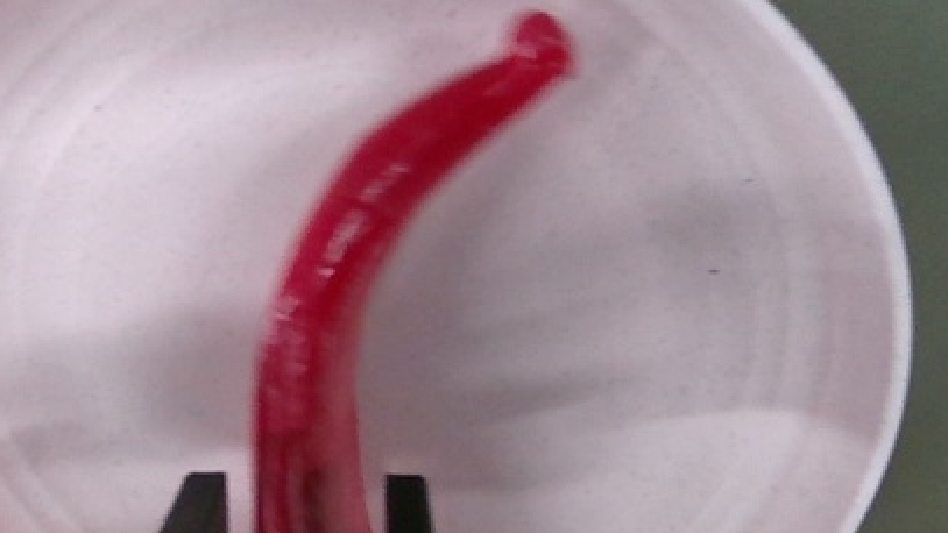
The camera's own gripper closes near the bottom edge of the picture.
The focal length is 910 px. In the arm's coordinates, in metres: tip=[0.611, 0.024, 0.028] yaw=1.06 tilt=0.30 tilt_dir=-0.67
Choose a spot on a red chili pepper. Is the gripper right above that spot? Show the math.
Red chili pepper: pixel (329, 338)
Going straight down, the gripper lands at: (305, 503)
Offset right in the picture ≈ 0.005 m
Offset up in the picture ≈ 0.030 m
Picture right, in the arm's axes = (cos(yaw), sin(yaw)) = (cos(1.06), sin(1.06)) = (0.489, 0.872)
Picture up, in the arm's axes = (-sin(yaw), cos(yaw)) = (-0.872, 0.489)
Move = offset right × picture right + offset up × picture up = 0.005 × (0.489, 0.872) + 0.030 × (-0.872, 0.489) = (-0.024, 0.019) m
Goal = tip + move = (0.611, 0.024) + (-0.024, 0.019) = (0.587, 0.043) m
Distance to move = √((-0.024)² + 0.019²) = 0.031 m
Lined up (within 0.02 m)? 0.031 ≥ 0.02, so no
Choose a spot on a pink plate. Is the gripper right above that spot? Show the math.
Pink plate: pixel (50, 245)
Going straight down, the gripper lands at: (305, 503)
Offset right in the picture ≈ -0.049 m
Offset up in the picture ≈ 0.045 m
Picture right, in the arm's axes = (cos(yaw), sin(yaw)) = (cos(1.06), sin(1.06)) = (0.489, 0.872)
Picture up, in the arm's axes = (-sin(yaw), cos(yaw)) = (-0.872, 0.489)
Move = offset right × picture right + offset up × picture up = -0.049 × (0.489, 0.872) + 0.045 × (-0.872, 0.489) = (-0.063, -0.021) m
Goal = tip + move = (0.611, 0.024) + (-0.063, -0.021) = (0.548, 0.003) m
Distance to move = √((-0.063)² + (-0.021)²) = 0.066 m
Lined up (within 0.02 m)? 0.066 ≥ 0.02, so no
